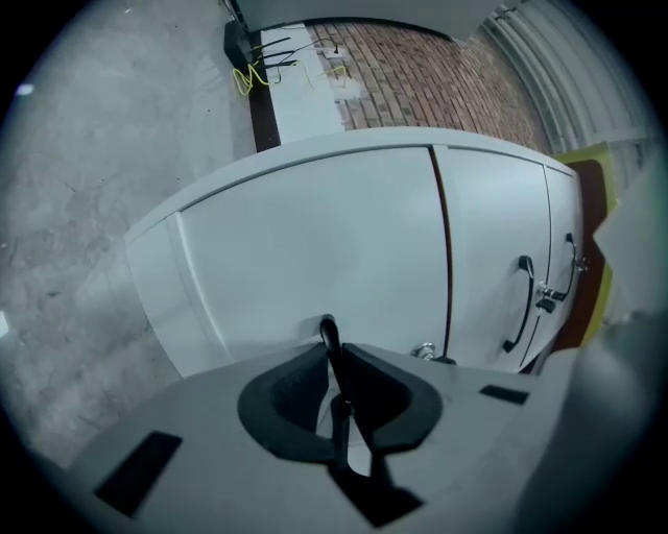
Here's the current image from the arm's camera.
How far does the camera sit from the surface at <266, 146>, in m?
0.478
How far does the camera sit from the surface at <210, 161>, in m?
0.228
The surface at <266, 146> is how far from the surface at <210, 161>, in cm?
34.6
